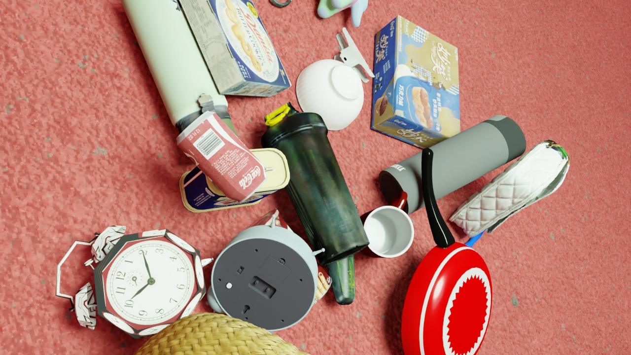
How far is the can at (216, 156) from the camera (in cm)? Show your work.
Endpoints: (191, 123), (255, 190)
Physical span ≈ 10.1 cm
Apparent span = √((255 - 191)² + (190 - 123)²) = 93 px
Focal length ≈ 450 px
Distance from the camera = focal length × physical span / apparent span = 450 × 10.1 / 93 = 48.9 cm
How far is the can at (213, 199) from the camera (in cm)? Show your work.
Endpoints: (181, 199), (287, 165)
Physical span ≈ 14.2 cm
Apparent span = √((287 - 181)² + (199 - 165)²) = 111 px
Distance from the camera = focal length × physical span / apparent span = 450 × 14.2 / 111 = 57.6 cm
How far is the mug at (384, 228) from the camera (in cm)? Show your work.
Endpoints: (400, 191), (399, 255)
Physical span ≈ 9.5 cm
Apparent span = √((400 - 399)² + (255 - 191)²) = 64 px
Distance from the camera = focal length × physical span / apparent span = 450 × 9.5 / 64 = 66.8 cm
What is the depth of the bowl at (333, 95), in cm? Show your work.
Endpoints: (329, 59), (329, 130)
Physical span ≈ 11.5 cm
Apparent span = 130 - 59 = 71 px
Distance from the camera = focal length × physical span / apparent span = 450 × 11.5 / 71 = 72.9 cm
